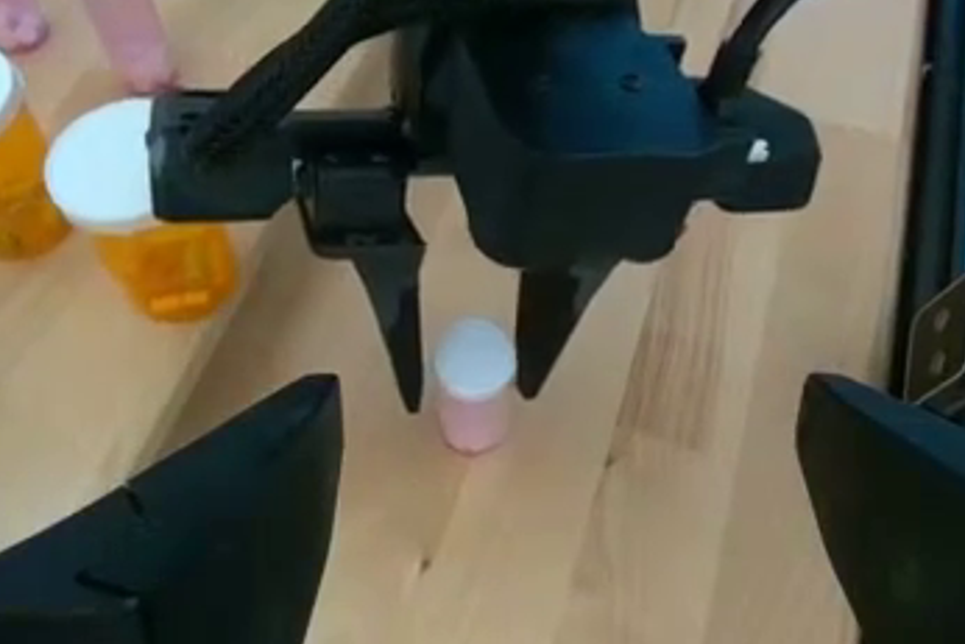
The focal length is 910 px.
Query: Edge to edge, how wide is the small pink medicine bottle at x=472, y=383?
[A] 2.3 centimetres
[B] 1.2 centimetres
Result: A
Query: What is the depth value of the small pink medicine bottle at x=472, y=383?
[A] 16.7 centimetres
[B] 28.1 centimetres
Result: B
